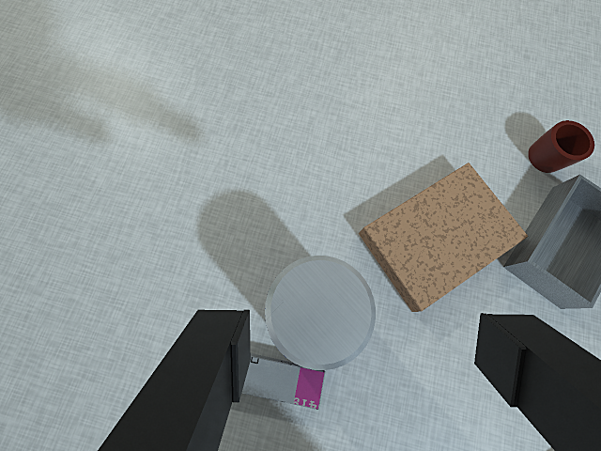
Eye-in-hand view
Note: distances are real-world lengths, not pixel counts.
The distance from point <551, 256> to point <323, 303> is 278 millimetres.
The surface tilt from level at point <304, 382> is 0°.
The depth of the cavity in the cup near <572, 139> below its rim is 30 millimetres.
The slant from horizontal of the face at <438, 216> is 0°.
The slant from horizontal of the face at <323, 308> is 0°.
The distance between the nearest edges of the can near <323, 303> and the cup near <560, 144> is 261 millimetres.
